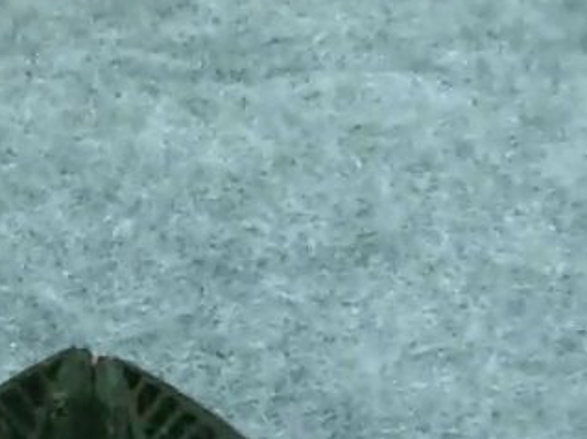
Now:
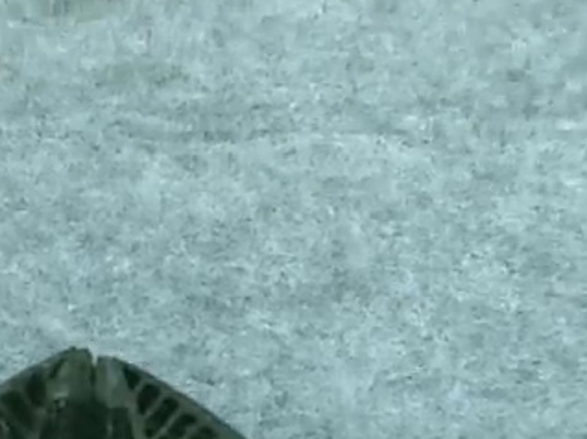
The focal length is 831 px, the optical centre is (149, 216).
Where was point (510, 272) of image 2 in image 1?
[558, 230]
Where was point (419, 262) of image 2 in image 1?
[456, 221]
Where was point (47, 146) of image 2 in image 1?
[37, 88]
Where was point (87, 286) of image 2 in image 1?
[84, 249]
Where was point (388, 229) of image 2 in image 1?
[423, 183]
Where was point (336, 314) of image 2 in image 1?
[361, 280]
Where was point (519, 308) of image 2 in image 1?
[566, 272]
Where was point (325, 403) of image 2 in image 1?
[346, 377]
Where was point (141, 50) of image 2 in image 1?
out of view
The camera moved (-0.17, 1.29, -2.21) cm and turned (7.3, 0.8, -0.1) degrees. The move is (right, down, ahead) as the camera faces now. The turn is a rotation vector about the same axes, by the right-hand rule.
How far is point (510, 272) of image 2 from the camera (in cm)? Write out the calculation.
Same point in image 1: (558, 230)
Lens distortion: small
Corrected for the turn = (558, 230) rotated by (-7.3, -0.8, 0.1) degrees = (548, 337)
Disparity in y = 337 - 272 = 65 px
Pixels from centre = 337 - 216 = 121 px
Depth = (focal length * move down - pixels from centre * move ahead) / disparity = (831 * 1.29 - 121 * (-2.21)) / 65 = (1071.99 - (-267.41)) / 65 = 1339.4 / 65 = 20.6 cm
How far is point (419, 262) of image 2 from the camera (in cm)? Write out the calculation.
Same point in image 1: (456, 221)
Lens distortion: small
Corrected for the turn = (456, 221) rotated by (-7.3, -0.8, 0.1) degrees = (445, 328)
Disparity in y = 328 - 262 = 66 px
Pixels from centre = 328 - 216 = 112 px
Depth = (focal length * move down - pixels from centre * move ahead) / disparity = (831 * 1.29 - 112 * (-2.21)) / 66 = (1071.99 - (-247.52)) / 66 = 1319.51 / 66 = 20.0 cm
